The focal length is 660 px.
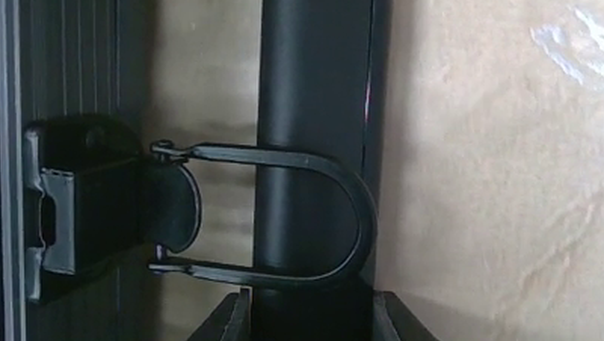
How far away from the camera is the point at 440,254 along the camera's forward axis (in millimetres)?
150

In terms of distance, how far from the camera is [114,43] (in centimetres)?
13.0

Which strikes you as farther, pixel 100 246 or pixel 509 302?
pixel 509 302

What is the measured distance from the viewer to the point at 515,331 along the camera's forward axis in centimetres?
14.8

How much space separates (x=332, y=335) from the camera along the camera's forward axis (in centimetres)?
13.8

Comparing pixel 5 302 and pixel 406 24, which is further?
pixel 406 24

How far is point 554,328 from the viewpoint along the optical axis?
5.71 inches

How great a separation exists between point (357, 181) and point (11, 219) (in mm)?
64

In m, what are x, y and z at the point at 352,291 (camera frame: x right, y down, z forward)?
(0.011, 0.025, 0.136)

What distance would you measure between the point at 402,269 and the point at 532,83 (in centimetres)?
5.1

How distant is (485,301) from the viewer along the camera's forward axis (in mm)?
149

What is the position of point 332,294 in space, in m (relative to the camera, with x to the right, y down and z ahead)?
(0.006, 0.025, 0.135)

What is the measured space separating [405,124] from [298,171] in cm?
3.1

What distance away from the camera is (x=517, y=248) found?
14.5cm

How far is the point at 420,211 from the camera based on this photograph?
5.91 inches

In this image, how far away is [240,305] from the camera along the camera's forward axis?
0.13m

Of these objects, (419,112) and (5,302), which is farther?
(419,112)

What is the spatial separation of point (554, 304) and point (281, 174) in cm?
6.7

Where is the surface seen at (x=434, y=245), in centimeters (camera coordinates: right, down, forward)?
(3.0, 1.7, 15.0)

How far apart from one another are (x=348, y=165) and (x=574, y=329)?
0.06 metres

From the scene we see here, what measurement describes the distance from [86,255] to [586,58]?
10.7cm
